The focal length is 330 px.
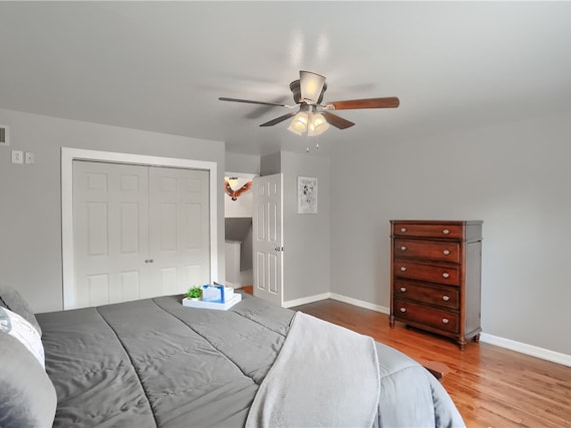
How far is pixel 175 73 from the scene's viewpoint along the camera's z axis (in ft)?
7.29

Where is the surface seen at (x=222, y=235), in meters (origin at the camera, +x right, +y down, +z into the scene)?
(-0.82, 0.27, 4.29)

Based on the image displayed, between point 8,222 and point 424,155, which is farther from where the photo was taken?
point 424,155

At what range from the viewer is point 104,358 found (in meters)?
1.52

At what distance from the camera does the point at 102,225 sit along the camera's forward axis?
11.6ft

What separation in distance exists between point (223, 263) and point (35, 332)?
2841 mm

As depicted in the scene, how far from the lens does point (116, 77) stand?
2.29 m

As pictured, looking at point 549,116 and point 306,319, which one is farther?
point 549,116

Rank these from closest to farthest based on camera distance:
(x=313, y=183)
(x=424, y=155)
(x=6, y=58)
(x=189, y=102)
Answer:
(x=6, y=58) < (x=189, y=102) < (x=424, y=155) < (x=313, y=183)

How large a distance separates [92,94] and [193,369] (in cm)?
230

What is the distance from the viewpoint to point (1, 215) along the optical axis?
9.85 ft

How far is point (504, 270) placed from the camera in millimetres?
3294

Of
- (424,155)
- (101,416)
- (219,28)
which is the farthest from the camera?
(424,155)

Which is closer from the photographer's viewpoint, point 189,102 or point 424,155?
point 189,102

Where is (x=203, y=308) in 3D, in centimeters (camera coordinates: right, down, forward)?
(-57, 66, 230)

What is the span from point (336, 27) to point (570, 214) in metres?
2.76

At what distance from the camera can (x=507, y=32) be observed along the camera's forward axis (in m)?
1.66

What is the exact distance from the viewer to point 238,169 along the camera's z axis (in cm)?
500

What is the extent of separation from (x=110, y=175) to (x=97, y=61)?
1757 mm

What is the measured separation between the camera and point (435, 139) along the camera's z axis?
3857mm

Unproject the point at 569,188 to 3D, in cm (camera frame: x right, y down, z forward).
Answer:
(255, -23, 285)

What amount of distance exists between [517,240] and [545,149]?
896mm

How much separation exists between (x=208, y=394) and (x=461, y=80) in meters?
2.45
